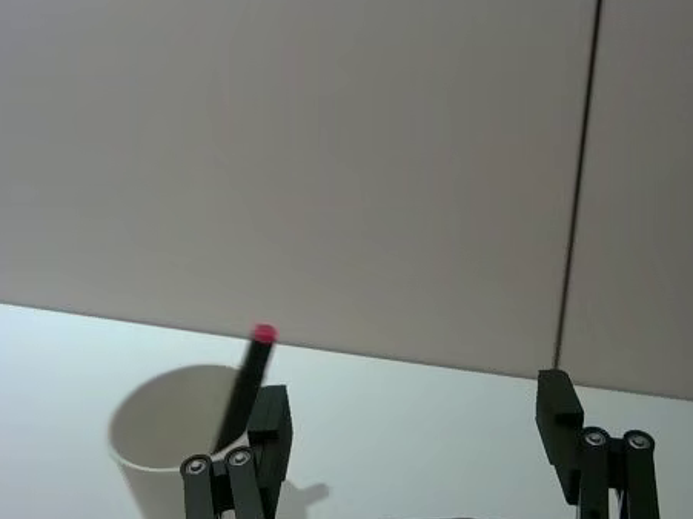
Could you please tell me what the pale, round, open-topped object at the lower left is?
It is a plain off-white cup.
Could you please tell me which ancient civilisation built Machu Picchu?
The Inca
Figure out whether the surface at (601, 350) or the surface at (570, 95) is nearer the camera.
the surface at (570, 95)
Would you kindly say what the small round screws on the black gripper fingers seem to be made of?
Shiny metal
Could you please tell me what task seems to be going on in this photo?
The gripper seems to be putting a dark, pen-like stick into a cup or taking it out.
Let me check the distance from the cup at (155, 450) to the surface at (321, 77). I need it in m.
0.298 m
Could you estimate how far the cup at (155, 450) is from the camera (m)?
0.395 m
